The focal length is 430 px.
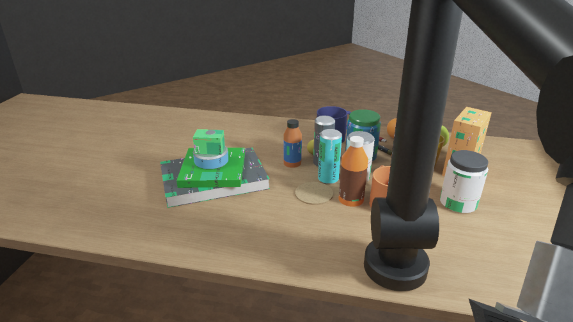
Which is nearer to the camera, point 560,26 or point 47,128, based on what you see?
point 560,26

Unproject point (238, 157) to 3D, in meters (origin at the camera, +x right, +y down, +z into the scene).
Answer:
(-0.122, -0.009, 1.099)

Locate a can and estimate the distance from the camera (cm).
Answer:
[329,156], 104.0 cm

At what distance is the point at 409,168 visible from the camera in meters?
0.69

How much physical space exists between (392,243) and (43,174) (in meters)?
0.91

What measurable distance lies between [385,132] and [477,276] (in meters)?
0.61

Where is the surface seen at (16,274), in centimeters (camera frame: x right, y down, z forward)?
(-105.2, 44.3, 167.0)

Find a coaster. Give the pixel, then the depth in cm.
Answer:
(314,193), 104.5 cm

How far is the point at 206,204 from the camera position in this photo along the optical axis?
1013mm

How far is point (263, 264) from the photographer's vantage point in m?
0.84

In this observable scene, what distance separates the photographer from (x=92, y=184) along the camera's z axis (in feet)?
3.55

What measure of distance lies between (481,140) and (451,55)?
1.819 feet

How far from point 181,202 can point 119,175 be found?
22.9 centimetres

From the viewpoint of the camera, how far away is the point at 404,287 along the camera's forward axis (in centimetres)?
77.2

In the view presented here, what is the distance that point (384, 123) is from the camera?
2.84 meters

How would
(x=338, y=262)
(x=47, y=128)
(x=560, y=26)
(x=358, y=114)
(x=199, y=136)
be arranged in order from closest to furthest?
(x=560, y=26), (x=338, y=262), (x=199, y=136), (x=358, y=114), (x=47, y=128)

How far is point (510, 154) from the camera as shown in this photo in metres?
1.22

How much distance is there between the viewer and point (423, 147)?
0.67m

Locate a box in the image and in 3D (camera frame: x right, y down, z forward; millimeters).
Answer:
(212, 176), at (-176, 37, 1020)
